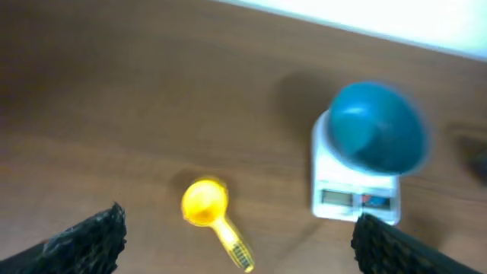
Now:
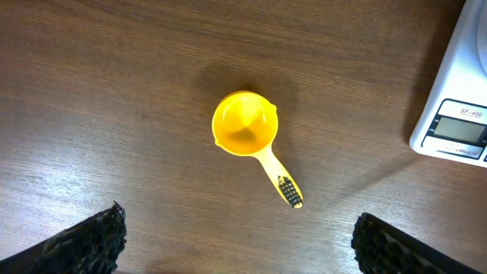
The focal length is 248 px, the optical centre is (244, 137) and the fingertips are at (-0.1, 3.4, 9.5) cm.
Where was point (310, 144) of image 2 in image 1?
[250, 218]
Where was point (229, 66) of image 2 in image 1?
[193, 170]
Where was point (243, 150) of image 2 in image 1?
[202, 221]
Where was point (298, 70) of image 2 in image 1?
[236, 171]
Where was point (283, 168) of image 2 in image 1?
[234, 234]
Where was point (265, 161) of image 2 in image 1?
[220, 228]
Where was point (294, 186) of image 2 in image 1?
[244, 249]
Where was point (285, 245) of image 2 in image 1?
out of view
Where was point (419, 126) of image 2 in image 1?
[312, 197]
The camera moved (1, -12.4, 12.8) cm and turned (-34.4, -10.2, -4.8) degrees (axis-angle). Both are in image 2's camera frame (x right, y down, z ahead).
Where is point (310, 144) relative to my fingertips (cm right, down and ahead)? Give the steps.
In image 1: (250, 218)
Lens distortion: small
With the camera's turn undone = (250, 218) rotated by (34.4, 10.2, 4.8) degrees = (295, 66)
Parallax in y = 66 − 144 = -78 px
Pixels from centre = 66 − 137 = -71 px
Depth = (focal length × move down − pixels from centre × move ahead) / parallax = (248 × (-12.4) − (-71) × 12.8) / (-78) = (-3075.2 − (-908.8)) / (-78) = -2166.4 / (-78) = 27.8 cm
Right of the camera = (x − centre x) × depth / focal length = (310 − 244) × 27.8 / 248 = 7.4 cm
Down from the camera = (y − centre y) × depth / focal length = (144 − 137) × 27.8 / 248 = 0.8 cm
From the fingertips = (right, down, depth) − fingertips = (7.4, 0.8, 27.8) − (-0.1, 3.4, 9.5) = (7.5, -2.6, 18.3) cm
Between the fingers? no
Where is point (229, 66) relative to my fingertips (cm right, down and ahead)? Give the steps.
In image 1: (193, 170)
Lens distortion: small
With the camera's turn undone = (193, 170) rotated by (34.4, 10.2, 4.8) degrees = (240, 9)
Parallax in y = 9 − 66 = -57 px
Pixels from centre = 9 − 137 = -128 px
Depth = (focal length × move down − pixels from centre × move ahead) / parallax = (248 × (-12.4) − (-128) × 12.8) / (-57) = (-3075.2 − (-1638.4)) / (-57) = -1436.8 / (-57) = 25.2 cm
Right of the camera = (x − centre x) × depth / focal length = (229 − 244) × 25.2 / 248 = -1.5 cm
Down from the camera = (y − centre y) × depth / focal length = (66 − 137) × 25.2 / 248 = -7.2 cm
From the fingertips = (right, down, depth) − fingertips = (-1.5, -7.2, 25.2) − (-0.1, 3.4, 9.5) = (-1.4, -10.6, 15.7) cm
Between the fingers? no
